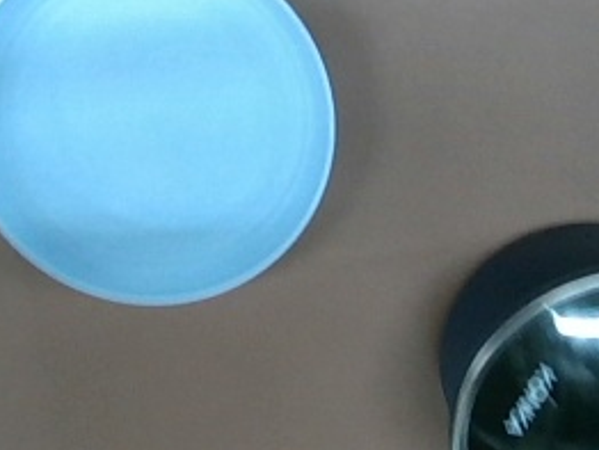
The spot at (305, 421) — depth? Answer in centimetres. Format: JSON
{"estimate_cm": 53.2}
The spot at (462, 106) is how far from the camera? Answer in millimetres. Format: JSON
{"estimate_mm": 476}
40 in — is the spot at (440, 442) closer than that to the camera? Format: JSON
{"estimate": true}
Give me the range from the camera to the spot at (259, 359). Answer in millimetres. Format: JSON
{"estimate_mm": 522}
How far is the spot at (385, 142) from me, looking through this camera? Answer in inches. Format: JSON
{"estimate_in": 19.0}
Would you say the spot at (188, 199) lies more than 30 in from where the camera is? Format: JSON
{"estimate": false}
